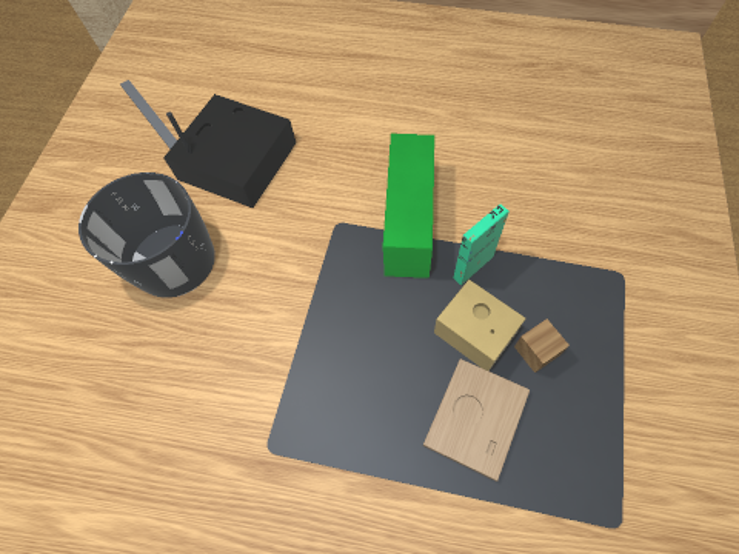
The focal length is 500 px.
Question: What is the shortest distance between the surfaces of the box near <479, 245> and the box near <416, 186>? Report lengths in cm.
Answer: 2.6

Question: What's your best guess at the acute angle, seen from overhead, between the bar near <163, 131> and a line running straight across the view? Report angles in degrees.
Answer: 52

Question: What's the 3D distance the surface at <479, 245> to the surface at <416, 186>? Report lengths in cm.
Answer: 9.2

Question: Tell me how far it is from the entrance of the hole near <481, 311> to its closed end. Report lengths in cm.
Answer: 0.7

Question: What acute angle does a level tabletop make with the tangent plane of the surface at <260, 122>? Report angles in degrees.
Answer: 0

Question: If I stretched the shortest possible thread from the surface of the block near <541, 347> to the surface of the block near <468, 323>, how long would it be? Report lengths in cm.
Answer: 0.6

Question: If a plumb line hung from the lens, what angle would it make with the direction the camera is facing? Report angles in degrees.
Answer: 26

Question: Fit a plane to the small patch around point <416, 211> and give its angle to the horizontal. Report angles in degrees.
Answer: 0

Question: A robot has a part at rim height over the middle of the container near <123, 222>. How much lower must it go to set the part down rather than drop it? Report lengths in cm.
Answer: 8.3

